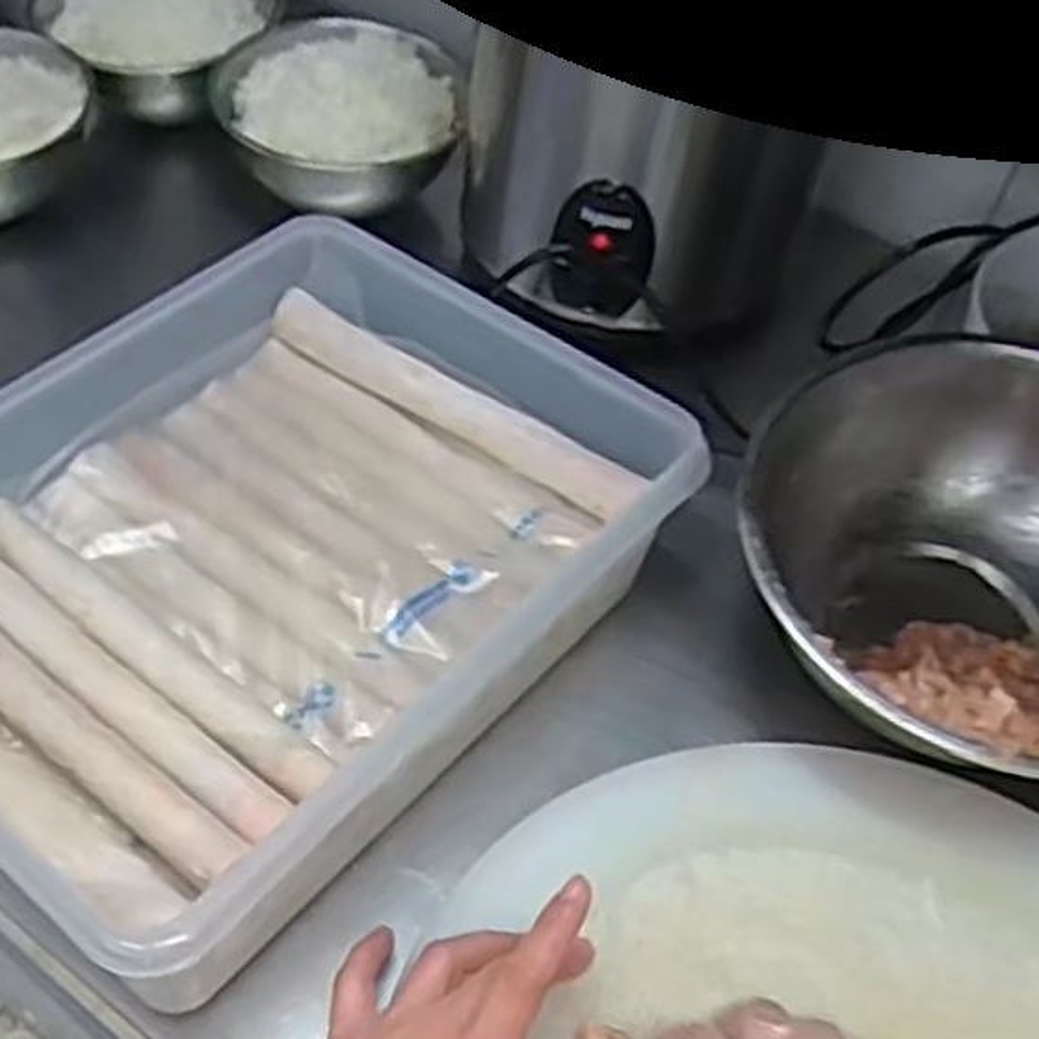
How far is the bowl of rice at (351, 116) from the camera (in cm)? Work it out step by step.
Edge pixels: (210, 107), (462, 107)
True span ≈ 16.6 cm
Apparent span = 462 − 210 = 252 px
Focal length ≈ 1180 px
Distance = focal length × true span ÷ apparent span = 1180 × 16.6 ÷ 252 = 77.7 cm
